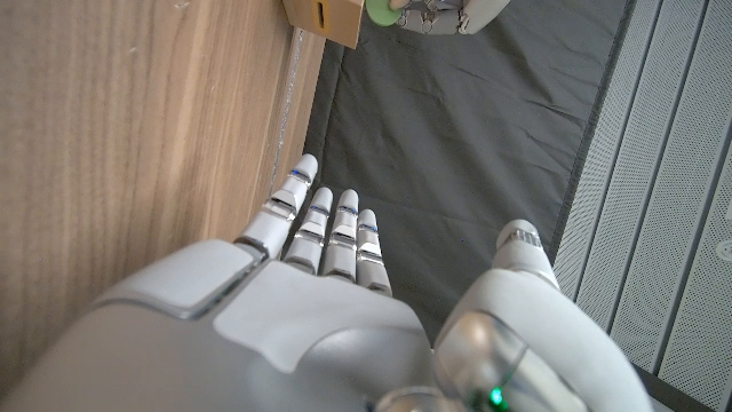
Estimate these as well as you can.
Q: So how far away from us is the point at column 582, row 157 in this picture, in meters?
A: 0.803 m
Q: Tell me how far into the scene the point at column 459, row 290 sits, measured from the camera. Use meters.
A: 0.794 m
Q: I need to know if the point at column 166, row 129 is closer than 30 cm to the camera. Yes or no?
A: yes
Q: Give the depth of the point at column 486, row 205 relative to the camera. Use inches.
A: 30.5 in
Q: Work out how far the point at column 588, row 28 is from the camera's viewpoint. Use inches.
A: 29.9 in
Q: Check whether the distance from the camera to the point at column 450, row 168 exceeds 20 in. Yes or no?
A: yes
